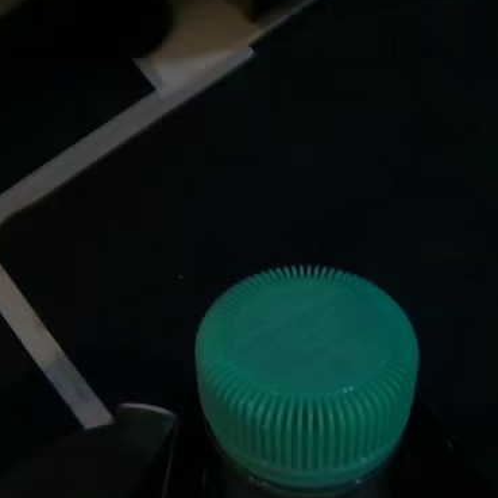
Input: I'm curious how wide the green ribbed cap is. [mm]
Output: 28mm.
